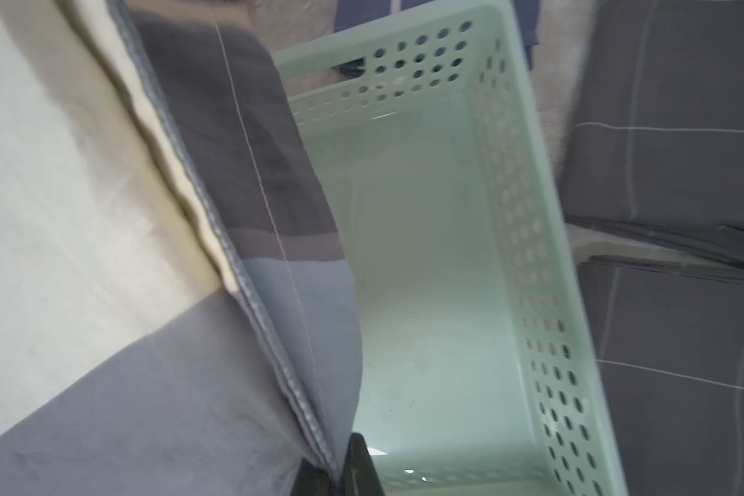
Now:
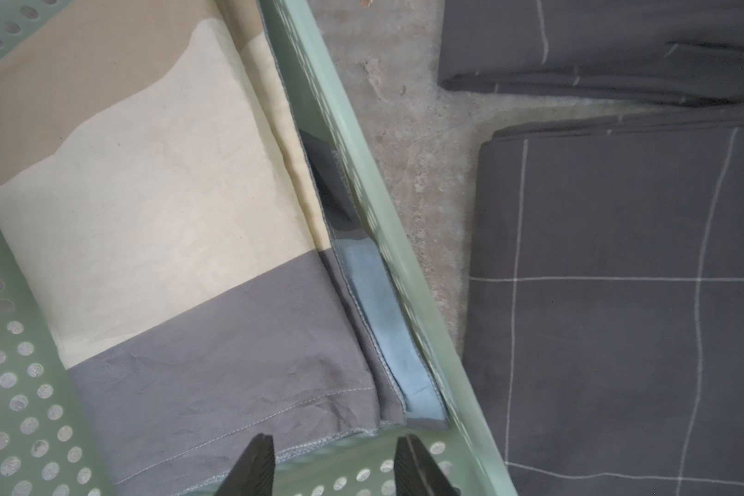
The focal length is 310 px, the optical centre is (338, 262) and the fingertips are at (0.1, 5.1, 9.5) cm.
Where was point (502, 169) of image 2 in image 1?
[595, 283]
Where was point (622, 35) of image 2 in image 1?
[686, 212]
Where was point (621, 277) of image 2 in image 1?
[679, 375]
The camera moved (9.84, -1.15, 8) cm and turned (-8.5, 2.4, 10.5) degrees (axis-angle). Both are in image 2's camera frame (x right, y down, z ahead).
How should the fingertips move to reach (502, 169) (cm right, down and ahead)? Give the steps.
In image 1: (595, 283)
Lens distortion: small
Corrected for the turn = (595, 283) rotated by (8.5, -2.4, -10.5) degrees = (572, 192)
Shift in x = 572 - 502 = 70 px
Pixels from centre = 572 - 338 = 234 px
Depth = (focal length * move right - pixels from centre * move ahead) / shift = (310 * 9.84 - 234 * 8) / 70 = (3050.4 - 1872) / 70 = 1178.4 / 70 = 16.8 cm
Right of the camera: about 8.9 cm
Down from the camera: about -4.7 cm
From the fingertips = (right, down, depth) - fingertips = (8.9, -4.7, 16.8) - (0.1, 5.1, 9.5) = (8.8, -9.8, 7.3) cm
Between the fingers? no
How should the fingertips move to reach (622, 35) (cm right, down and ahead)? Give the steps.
In image 1: (686, 212)
Lens distortion: small, but non-square pixels can throw off triangulation
Estimated depth: about 15.2 cm
Right of the camera: about 14.0 cm
Down from the camera: about -10.4 cm
From the fingertips = (right, down, depth) - fingertips = (14.0, -10.4, 15.2) - (0.1, 5.1, 9.5) = (13.9, -15.5, 5.7) cm
Between the fingers? no
